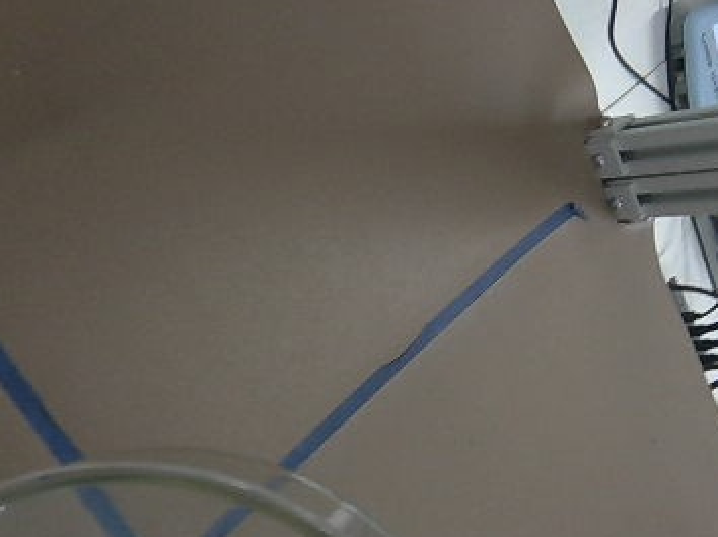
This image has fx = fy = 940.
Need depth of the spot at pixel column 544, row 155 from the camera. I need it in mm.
Around 590 millimeters.
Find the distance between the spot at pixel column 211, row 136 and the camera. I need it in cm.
Around 45.6 centimeters.
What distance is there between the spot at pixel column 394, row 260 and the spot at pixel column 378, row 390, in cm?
Around 7.2 centimeters.
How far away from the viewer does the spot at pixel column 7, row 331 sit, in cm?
Around 40.0 centimeters.
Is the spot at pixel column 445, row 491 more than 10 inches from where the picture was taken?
Yep.
